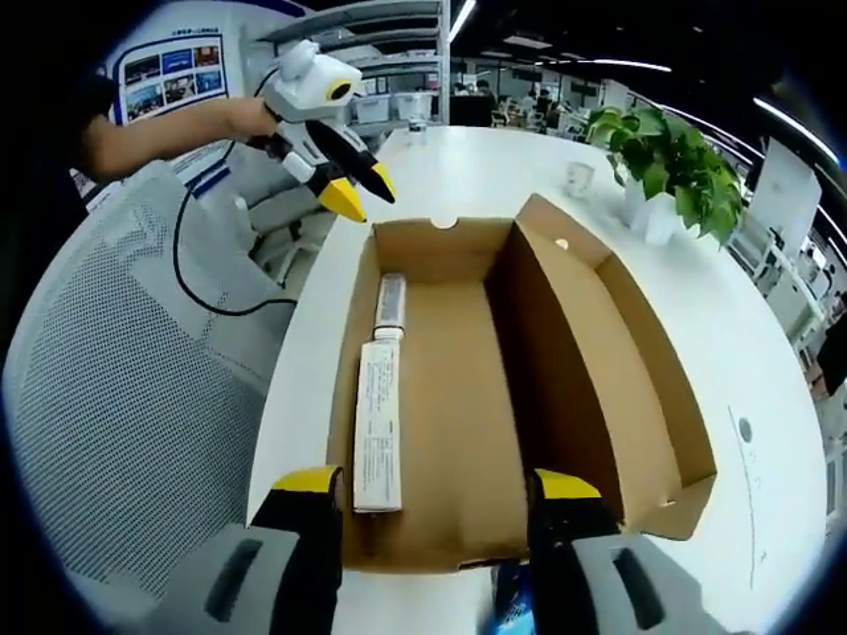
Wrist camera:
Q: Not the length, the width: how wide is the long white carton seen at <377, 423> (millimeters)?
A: 27mm
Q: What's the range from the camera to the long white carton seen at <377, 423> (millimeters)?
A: 165mm
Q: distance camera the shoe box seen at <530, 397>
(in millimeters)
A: 234mm
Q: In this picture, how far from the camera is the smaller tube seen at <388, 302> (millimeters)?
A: 277mm
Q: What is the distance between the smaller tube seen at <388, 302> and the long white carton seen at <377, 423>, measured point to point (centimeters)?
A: 14.4cm
